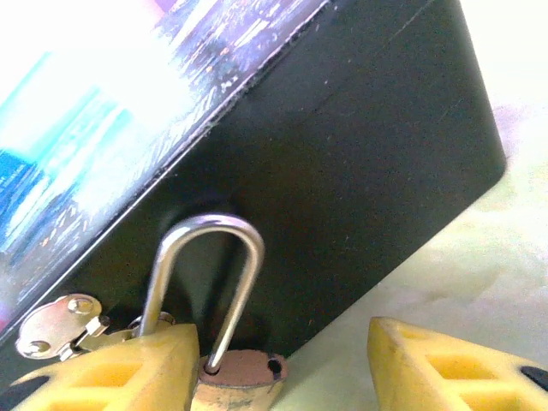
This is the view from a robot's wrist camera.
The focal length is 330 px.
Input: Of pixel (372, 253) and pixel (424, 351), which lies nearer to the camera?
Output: Going with pixel (424, 351).
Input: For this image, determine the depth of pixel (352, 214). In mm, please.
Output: That's 94mm.
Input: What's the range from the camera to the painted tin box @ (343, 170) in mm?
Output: Around 85mm.
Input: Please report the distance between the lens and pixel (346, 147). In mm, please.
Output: 81mm, roughly.
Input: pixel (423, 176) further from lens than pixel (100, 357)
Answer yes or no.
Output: Yes
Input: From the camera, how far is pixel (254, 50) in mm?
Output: Estimated at 71mm.
